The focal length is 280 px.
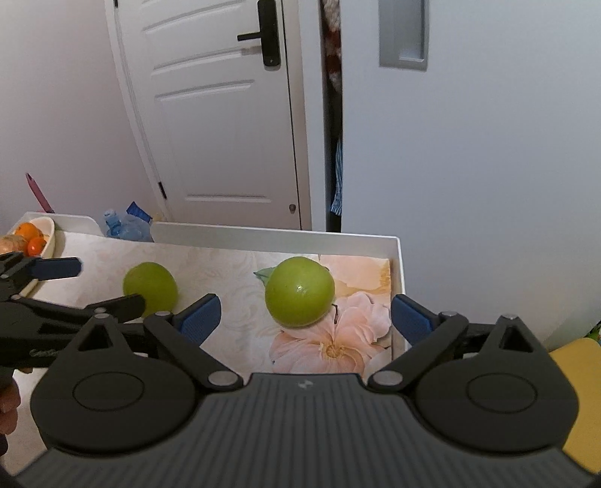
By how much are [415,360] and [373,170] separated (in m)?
0.254

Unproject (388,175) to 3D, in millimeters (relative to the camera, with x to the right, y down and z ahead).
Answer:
(92, -64, 292)

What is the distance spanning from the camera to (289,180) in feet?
4.136

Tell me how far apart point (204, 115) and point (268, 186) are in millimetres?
447

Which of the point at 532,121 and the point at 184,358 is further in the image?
the point at 532,121

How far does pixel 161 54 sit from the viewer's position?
90.7 cm

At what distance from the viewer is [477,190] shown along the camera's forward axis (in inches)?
11.07

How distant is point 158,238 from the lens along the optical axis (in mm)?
305

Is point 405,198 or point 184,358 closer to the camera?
point 184,358

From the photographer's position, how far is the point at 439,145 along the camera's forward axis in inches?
10.14

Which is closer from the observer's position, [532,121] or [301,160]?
[532,121]

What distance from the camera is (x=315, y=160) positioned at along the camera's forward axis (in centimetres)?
29.5

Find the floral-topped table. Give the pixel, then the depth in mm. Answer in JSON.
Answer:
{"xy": [233, 263], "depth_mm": 285}

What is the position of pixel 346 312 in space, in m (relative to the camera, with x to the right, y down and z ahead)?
(0.037, 0.069, 0.235)

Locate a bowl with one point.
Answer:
[51,233]

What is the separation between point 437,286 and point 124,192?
1.392 metres

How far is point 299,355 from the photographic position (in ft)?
0.686

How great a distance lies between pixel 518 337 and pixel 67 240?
1.729 feet

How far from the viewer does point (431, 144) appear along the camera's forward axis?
0.259m
